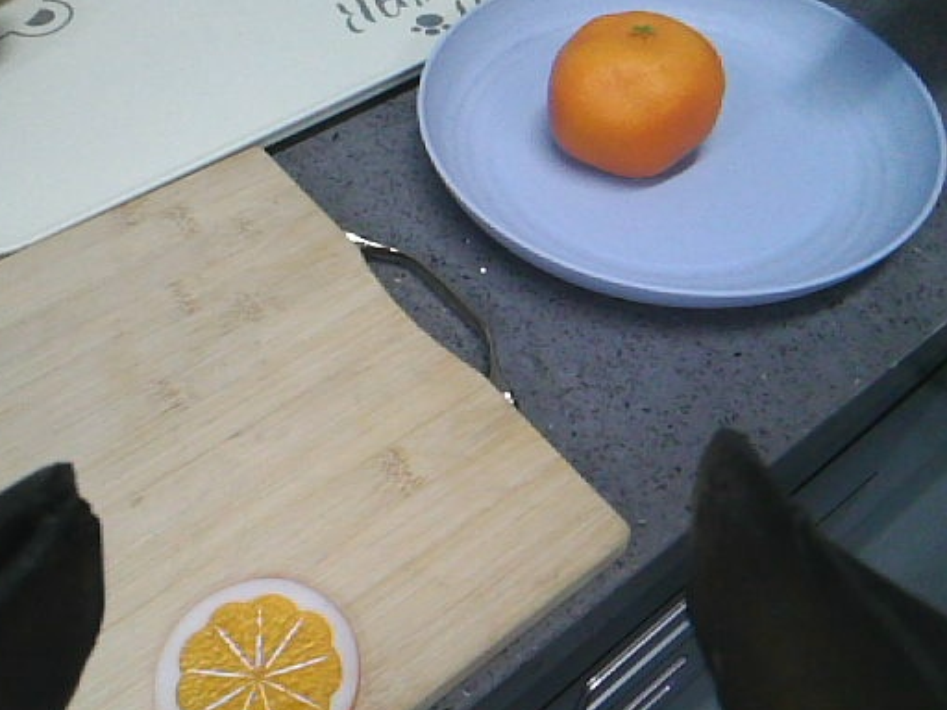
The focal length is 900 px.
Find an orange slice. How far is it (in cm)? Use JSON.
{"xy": [258, 668], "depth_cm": 26.4}
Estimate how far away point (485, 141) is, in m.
0.425
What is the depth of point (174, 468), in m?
0.308
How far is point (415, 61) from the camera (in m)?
0.452
